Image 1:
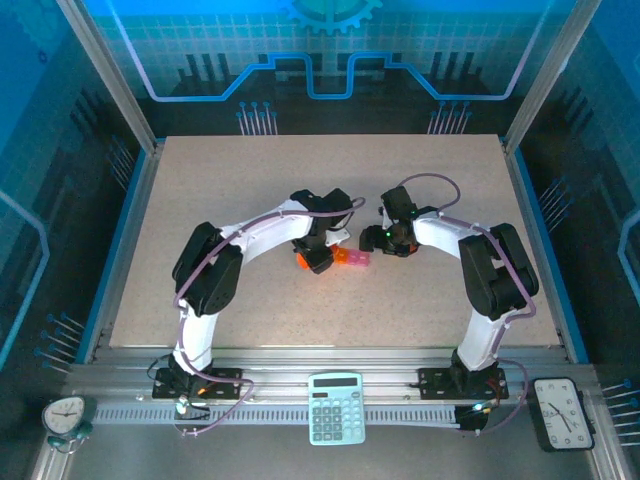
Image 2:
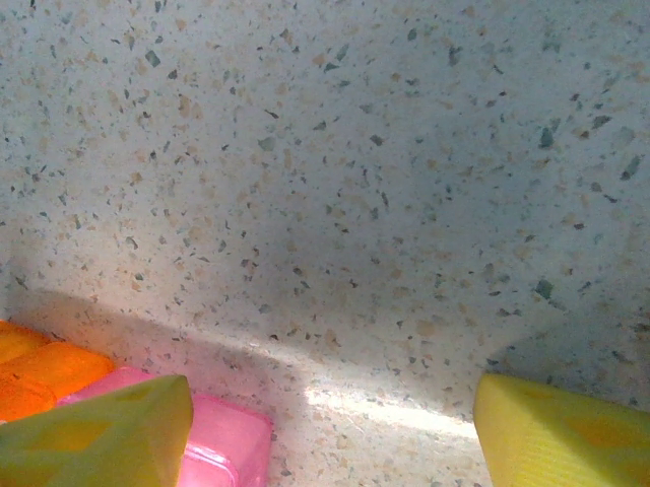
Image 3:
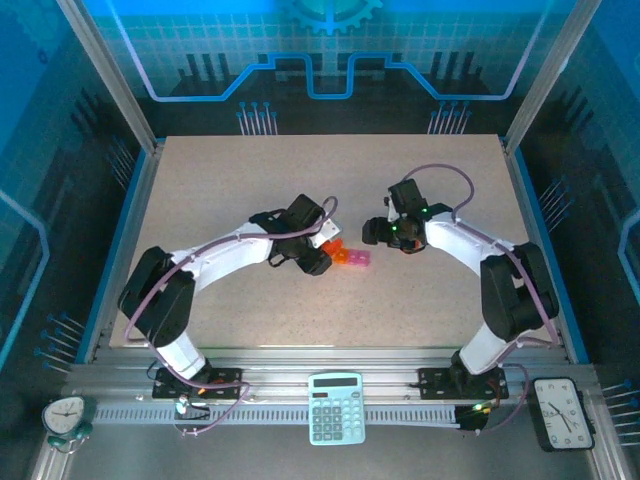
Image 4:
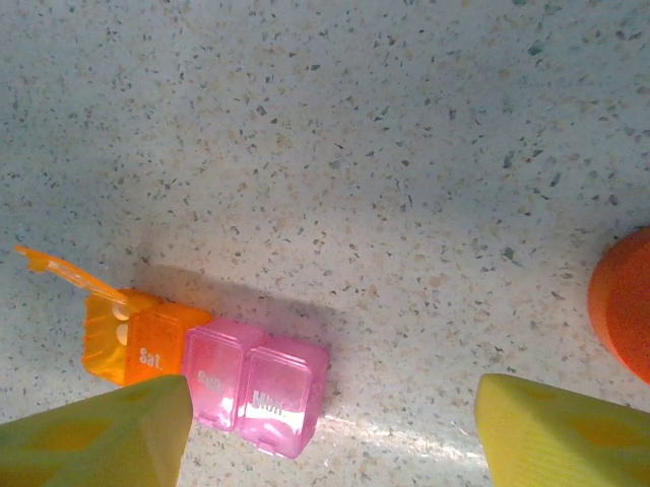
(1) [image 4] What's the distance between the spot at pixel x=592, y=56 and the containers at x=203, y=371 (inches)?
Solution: 6.9in.
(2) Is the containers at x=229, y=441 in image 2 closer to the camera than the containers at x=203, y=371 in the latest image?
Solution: Yes.
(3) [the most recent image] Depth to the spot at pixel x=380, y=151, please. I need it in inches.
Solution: 5.9in.
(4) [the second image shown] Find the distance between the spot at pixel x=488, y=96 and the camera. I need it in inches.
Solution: 3.2in.
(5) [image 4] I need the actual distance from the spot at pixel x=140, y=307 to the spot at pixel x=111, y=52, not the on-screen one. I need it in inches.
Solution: 4.9in.
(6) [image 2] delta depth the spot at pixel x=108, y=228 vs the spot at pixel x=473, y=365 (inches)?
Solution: 1.1in.
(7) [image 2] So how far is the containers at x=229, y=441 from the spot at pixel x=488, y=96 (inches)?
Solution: 4.0in.
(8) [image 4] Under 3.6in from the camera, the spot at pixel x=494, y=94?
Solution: No.
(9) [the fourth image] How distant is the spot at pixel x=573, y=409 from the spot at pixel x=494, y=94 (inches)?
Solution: 4.1in.
